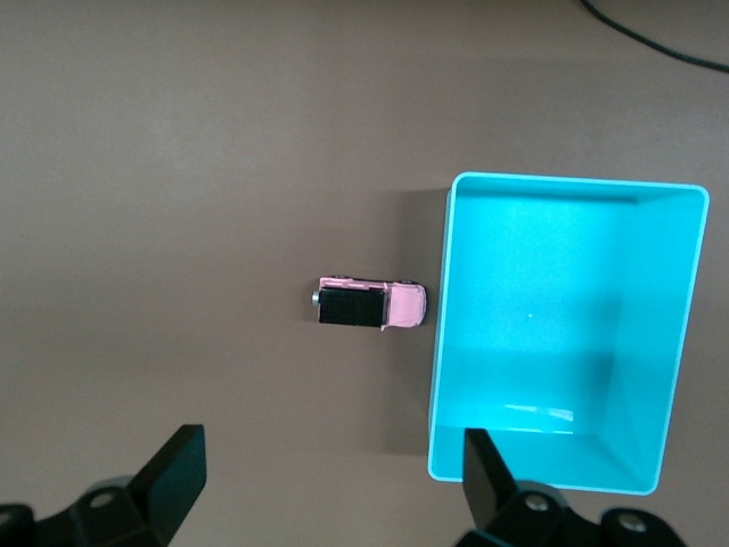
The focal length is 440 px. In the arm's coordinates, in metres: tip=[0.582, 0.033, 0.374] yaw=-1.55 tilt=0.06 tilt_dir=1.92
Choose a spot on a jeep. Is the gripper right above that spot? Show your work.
Jeep: pixel (370, 305)
Going straight down, the gripper lands at: (370, 292)
Offset right in the picture ≈ 0.000 m
Offset up in the picture ≈ -0.015 m
Picture right, in the arm's axes = (cos(yaw), sin(yaw)) = (cos(-1.55), sin(-1.55)) = (0.021, -1.000)
Picture up, in the arm's axes = (-sin(yaw), cos(yaw)) = (1.000, 0.021)
Move = offset right × picture right + offset up × picture up = 0.000 × (0.021, -1.000) + (-0.015) × (1.000, 0.021) = (-0.015, 0.000) m
Goal = tip + move = (0.582, 0.033) + (-0.015, 0.000) = (0.567, 0.033) m
Length of the move = √((-0.015)² + 0.000²) = 0.015 m
Lined up (within 0.02 m)? 0.015 < 0.02, so yes
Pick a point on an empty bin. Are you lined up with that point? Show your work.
Empty bin: pixel (548, 331)
Going straight down, the gripper lands at: (370, 292)
Offset right in the picture ≈ 0.199 m
Offset up in the picture ≈ -0.049 m
Picture right, in the arm's axes = (cos(yaw), sin(yaw)) = (cos(-1.55), sin(-1.55)) = (0.021, -1.000)
Picture up, in the arm's axes = (-sin(yaw), cos(yaw)) = (1.000, 0.021)
Move = offset right × picture right + offset up × picture up = 0.199 × (0.021, -1.000) + (-0.049) × (1.000, 0.021) = (-0.045, -0.200) m
Goal = tip + move = (0.582, 0.033) + (-0.045, -0.200) = (0.537, -0.167) m
Length of the move = √((-0.045)² + (-0.200)²) = 0.205 m
Lined up (within 0.02 m)? 0.205 ≥ 0.02, so no
